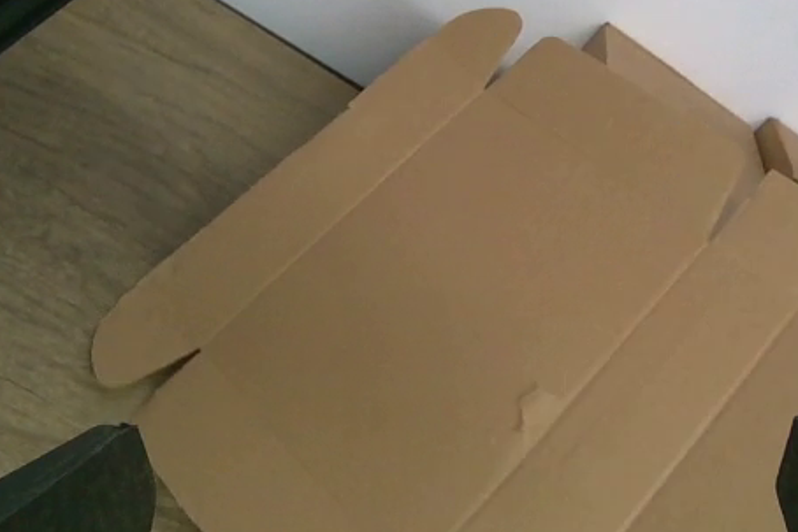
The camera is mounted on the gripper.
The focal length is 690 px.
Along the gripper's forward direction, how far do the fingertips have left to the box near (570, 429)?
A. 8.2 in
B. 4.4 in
A
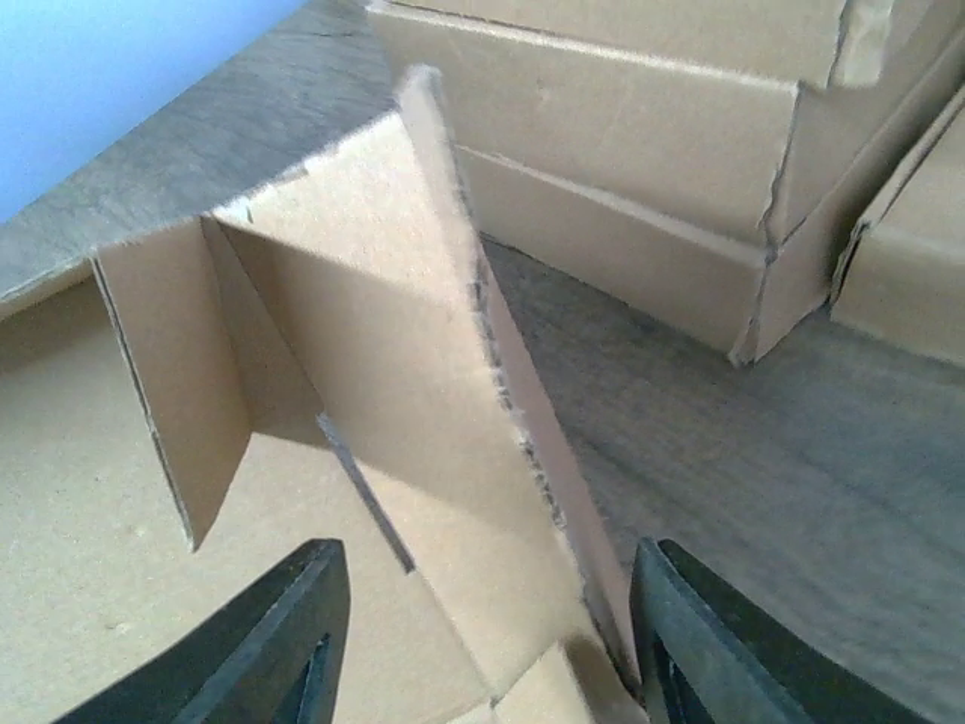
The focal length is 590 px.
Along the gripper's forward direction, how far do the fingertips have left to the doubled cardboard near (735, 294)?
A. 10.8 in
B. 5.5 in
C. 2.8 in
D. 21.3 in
B
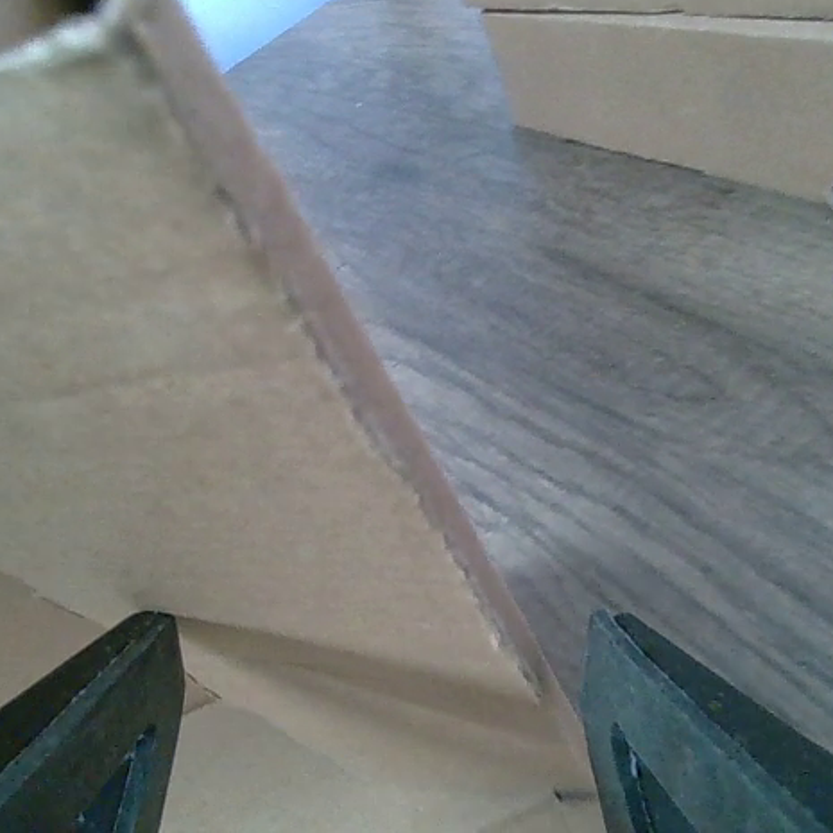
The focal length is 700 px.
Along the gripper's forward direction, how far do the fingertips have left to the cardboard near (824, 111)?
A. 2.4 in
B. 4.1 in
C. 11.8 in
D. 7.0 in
D
